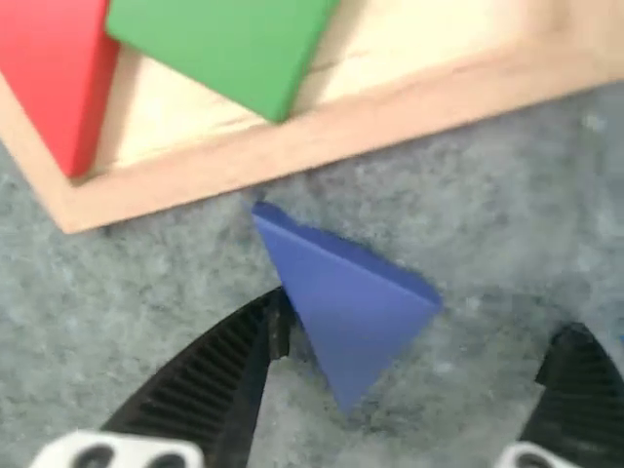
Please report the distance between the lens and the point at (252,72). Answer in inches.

3 inches

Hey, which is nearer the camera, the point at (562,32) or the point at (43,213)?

The point at (562,32)

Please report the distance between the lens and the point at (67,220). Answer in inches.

4 inches

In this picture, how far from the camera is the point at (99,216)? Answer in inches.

4 inches

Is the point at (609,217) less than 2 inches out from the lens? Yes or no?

No

